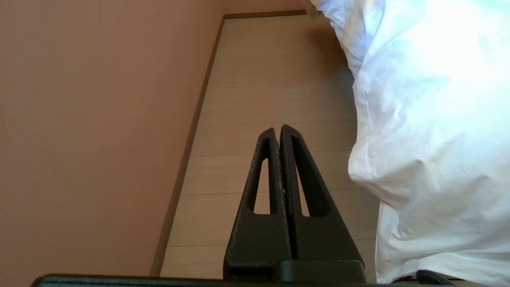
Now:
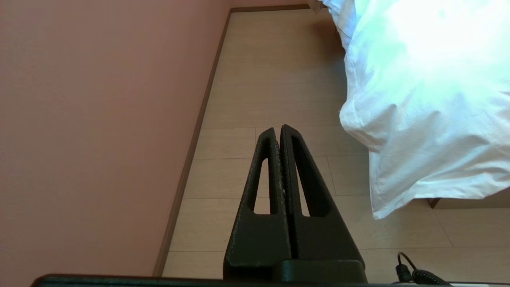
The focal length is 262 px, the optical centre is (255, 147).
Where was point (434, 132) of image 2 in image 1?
[479, 202]
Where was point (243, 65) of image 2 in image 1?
[236, 77]
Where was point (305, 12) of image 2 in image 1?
[302, 18]
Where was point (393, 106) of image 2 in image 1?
[420, 162]
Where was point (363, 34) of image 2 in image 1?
[378, 59]
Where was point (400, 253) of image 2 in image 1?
out of view
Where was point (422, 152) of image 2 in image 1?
[461, 224]
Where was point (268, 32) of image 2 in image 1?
[264, 40]
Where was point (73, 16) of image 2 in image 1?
out of view
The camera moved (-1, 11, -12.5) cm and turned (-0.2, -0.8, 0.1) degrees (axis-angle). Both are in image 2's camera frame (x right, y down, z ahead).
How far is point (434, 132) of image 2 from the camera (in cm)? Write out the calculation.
In image 1: (479, 202)
Lens distortion: small
Corrected for the turn = (479, 202) rotated by (0.2, 0.8, -0.1) degrees = (485, 201)
Shift in y = 201 − 132 = 69 px
Pixels from centre = 201 − 147 = 54 px
Depth = (focal length × move down − pixels from centre × move ahead) / shift = (262 × 11 − 54 × (-12.5)) / 69 = (2882 − (-675)) / 69 = 3557 / 69 = 51.6 cm
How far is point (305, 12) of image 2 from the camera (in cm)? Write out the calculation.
In image 1: (302, 18)
Lens distortion: small
Corrected for the turn = (302, 18) rotated by (0.2, 0.8, -0.1) degrees = (306, 16)
Shift in y = 16 − 12 = 4 px, too small to triangulate
Estimated depth ≈ 236.4 cm
